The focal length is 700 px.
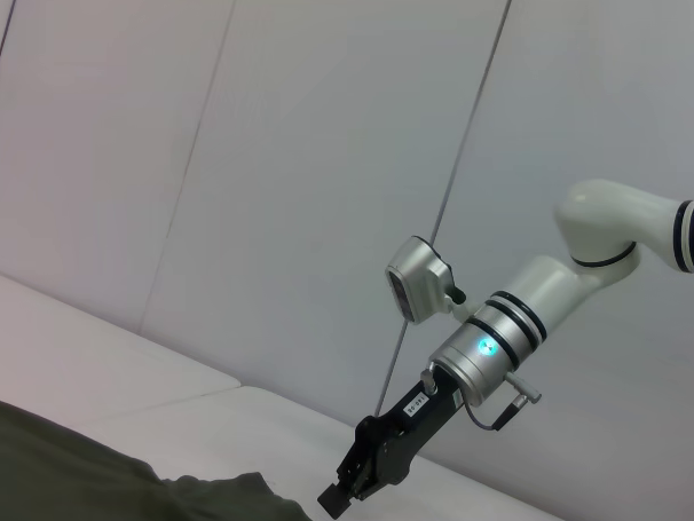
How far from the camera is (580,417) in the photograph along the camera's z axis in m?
0.786

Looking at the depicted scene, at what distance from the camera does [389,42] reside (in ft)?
2.878

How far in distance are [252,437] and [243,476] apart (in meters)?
0.135

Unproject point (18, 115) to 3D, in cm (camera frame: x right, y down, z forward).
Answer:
(-50.4, -22.4, 107.8)

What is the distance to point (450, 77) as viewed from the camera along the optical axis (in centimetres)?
84.9

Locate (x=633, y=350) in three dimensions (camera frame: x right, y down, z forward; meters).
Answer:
(0.312, 0.099, 0.769)

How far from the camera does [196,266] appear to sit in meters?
0.968

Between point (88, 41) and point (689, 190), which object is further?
point (88, 41)

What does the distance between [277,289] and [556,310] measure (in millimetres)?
426

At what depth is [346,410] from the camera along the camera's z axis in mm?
881

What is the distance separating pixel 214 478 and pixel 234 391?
0.267 metres

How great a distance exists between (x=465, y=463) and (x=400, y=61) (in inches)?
19.48

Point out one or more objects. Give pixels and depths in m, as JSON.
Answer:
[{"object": "grey wall", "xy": [268, 154], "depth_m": 0.933}]

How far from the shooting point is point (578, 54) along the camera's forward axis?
0.799 metres

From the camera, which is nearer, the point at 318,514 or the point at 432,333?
the point at 318,514

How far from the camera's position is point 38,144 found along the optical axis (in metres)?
1.064

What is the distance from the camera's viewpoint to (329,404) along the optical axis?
0.890 meters

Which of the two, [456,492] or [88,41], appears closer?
[456,492]
